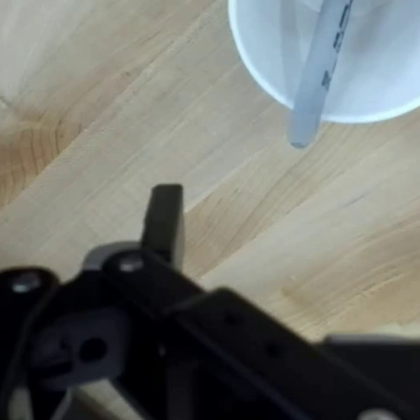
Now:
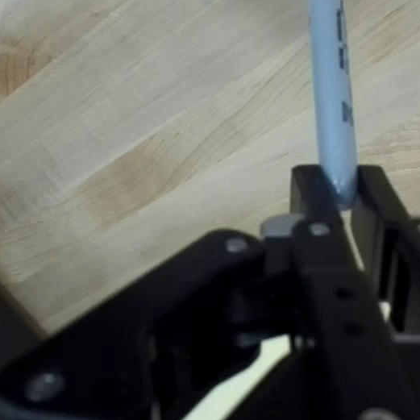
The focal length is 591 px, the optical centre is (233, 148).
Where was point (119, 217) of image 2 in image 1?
hidden
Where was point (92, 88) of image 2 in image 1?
[132, 154]
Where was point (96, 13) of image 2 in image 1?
[127, 72]
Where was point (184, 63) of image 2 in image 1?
[235, 113]
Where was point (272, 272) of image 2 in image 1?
on the gripper
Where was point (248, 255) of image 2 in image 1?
on the gripper
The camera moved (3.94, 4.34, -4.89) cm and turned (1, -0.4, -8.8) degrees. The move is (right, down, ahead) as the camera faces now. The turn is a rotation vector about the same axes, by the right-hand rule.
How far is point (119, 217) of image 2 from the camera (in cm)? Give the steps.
In image 1: hidden, so can't triangulate
Depth by eye ≈ 46.8 cm
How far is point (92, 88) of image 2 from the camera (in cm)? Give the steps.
In image 1: (132, 154)
Lens distortion: small
With the camera's turn undone = (132, 154) rotated by (-1, 0.4, 8.8) degrees = (136, 149)
Parallax in y = 149 − 88 = 61 px
Pixels from centre = 149 − 148 = 1 px
Depth = (focal length × move down − pixels from centre × move ahead) / parallax = (591 × 4.34 − 1 × (-4.89)) / 61 = (2564.94 − (-4.89)) / 61 = 2569.83 / 61 = 42.1 cm
